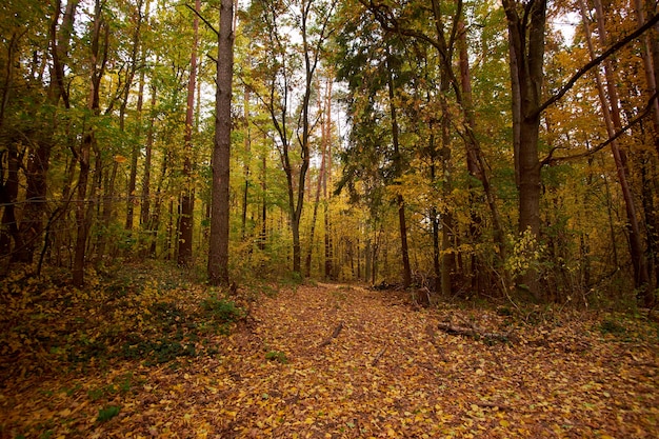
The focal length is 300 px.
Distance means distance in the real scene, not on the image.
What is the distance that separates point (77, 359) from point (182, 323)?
58.3 inches

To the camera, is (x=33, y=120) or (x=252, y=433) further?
(x=33, y=120)

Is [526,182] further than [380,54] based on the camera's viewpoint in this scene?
No

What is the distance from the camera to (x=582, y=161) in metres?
11.1

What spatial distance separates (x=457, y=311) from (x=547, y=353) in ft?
8.72

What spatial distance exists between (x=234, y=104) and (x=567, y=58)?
1292cm

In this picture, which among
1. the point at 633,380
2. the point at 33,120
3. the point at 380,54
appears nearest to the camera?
the point at 633,380

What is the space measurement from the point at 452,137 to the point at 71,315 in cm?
1080

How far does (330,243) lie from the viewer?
81.6 ft

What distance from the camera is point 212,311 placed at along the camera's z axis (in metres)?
5.79

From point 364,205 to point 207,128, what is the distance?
773cm

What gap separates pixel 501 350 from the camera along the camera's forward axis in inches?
196

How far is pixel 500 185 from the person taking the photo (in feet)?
28.8

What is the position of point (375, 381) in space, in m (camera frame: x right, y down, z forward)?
(0.64, 2.26, 4.16)

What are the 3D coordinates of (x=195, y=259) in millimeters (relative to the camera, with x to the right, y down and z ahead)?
(-4951, 1476, 11039)

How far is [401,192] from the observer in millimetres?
8773

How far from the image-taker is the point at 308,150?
1420 centimetres

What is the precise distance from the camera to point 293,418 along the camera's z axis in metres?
3.34

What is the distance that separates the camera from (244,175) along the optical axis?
686 inches

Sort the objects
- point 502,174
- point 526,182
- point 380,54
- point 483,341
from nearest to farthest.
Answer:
point 483,341 < point 526,182 < point 502,174 < point 380,54

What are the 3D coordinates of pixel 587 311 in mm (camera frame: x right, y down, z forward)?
(5182, 1836, 6000)

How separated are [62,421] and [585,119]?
13.2 m

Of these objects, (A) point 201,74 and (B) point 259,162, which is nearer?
(A) point 201,74
